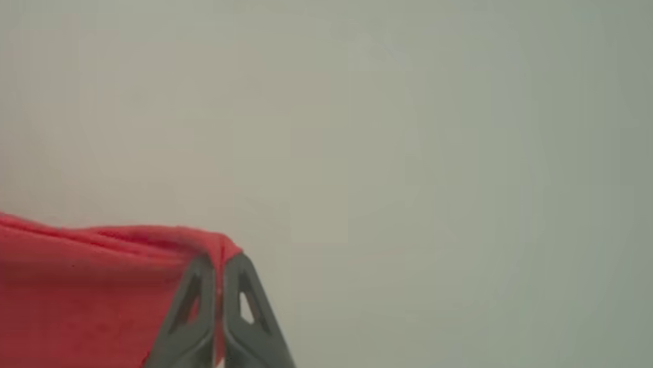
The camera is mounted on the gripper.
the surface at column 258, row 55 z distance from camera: 24.3 centimeters.
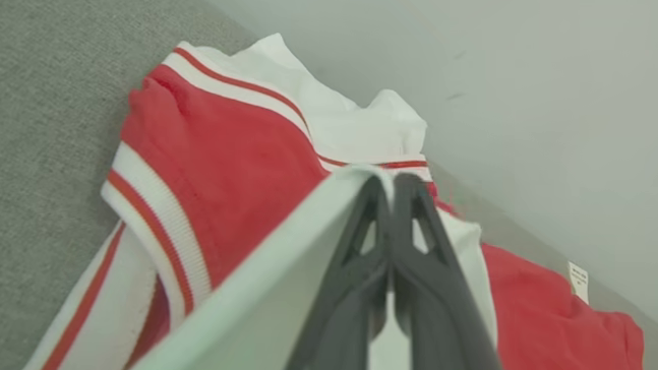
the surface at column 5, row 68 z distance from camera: 17.3 centimeters.
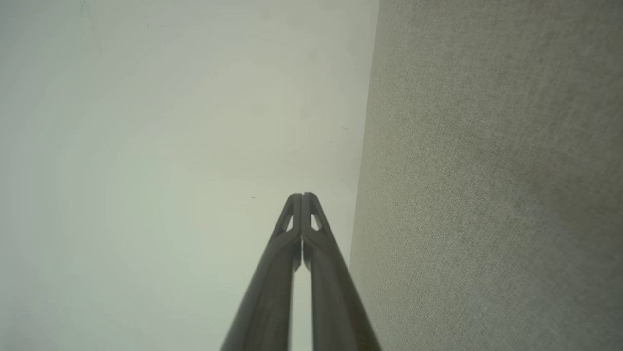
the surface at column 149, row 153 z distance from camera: 38.6 centimeters.
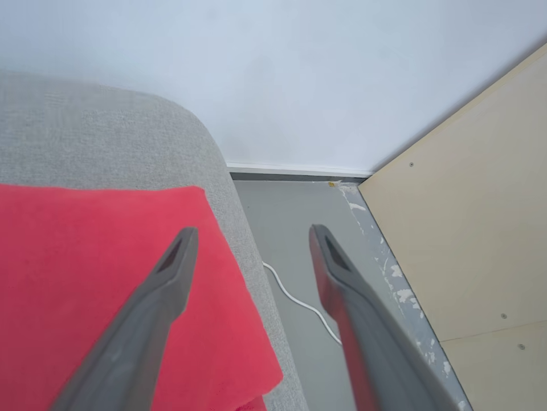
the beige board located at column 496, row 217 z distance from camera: 60.9 centimeters.
